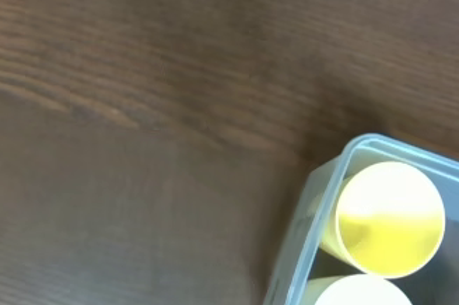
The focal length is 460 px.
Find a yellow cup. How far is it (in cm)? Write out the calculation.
Location: (385, 228)
Endpoints: (367, 271), (410, 167)
Apparent size = √((410 - 367)² + (271 - 167)²) = 113 px
Real size ≈ 7.6 cm
Distance from the camera = focal length × real size / apparent size = 460 × 7.6 / 113 = 30.9 cm
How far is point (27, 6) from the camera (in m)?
0.391
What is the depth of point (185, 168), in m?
0.389
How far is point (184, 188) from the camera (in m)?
0.388
